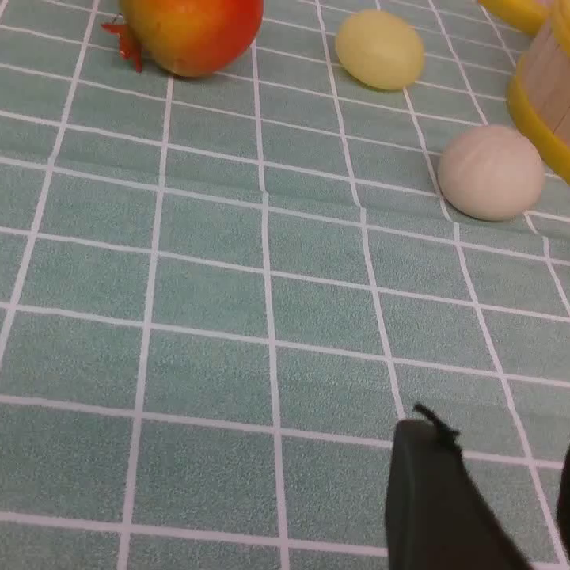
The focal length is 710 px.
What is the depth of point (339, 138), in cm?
39.8
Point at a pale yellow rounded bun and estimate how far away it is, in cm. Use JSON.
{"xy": [490, 175], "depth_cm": 35.6}
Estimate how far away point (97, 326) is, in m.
0.264
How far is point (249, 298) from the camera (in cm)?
29.3
